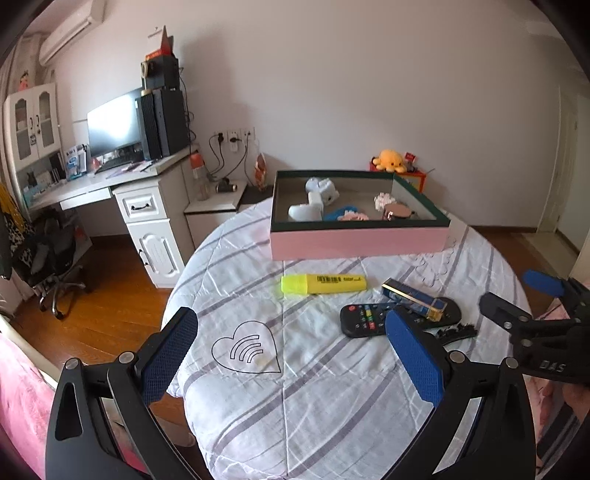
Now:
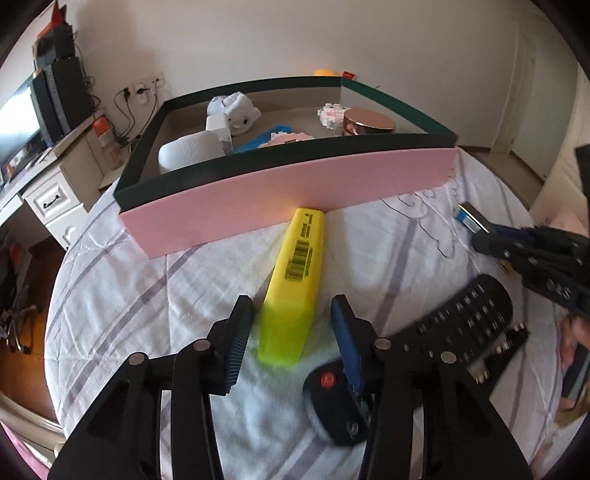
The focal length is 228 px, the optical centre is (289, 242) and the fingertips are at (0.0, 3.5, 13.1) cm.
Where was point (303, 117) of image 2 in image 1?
[365, 199]
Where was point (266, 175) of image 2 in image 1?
[343, 233]
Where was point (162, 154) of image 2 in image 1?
[291, 211]
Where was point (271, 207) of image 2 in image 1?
[341, 249]
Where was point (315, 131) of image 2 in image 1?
[370, 212]
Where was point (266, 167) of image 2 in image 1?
[341, 228]
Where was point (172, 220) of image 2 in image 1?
[294, 243]
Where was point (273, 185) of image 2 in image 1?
[345, 238]
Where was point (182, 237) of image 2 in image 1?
[295, 253]
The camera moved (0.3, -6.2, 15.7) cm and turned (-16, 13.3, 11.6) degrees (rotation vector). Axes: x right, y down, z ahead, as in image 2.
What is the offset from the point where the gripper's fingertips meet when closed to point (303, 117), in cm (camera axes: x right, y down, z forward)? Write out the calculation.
Same point in image 1: (365, 199)
Lens distortion: too large to triangulate
Depth by eye ~ 28.7 cm
Right of the camera ~ 2.0 cm
Down from the camera ~ -17.7 cm
Offset = (right, down, depth) - fingertips = (2.0, -17.7, 28.7) - (0.0, 3.5, 13.1) = (2.0, -21.2, 15.6) cm
Is that point where the fingertips would close? no
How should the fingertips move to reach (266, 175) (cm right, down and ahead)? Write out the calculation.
Same point in image 1: (343, 233)
Lens distortion: too large to triangulate
Depth by eye ~ 12.7 cm
Right of the camera ~ -1.3 cm
Down from the camera ~ -3.9 cm
Offset = (right, down, depth) - fingertips = (-1.3, -3.9, 12.7) - (0.0, 3.5, 13.1) = (-1.3, -7.4, -0.4) cm
Is that point where the fingertips would close? no
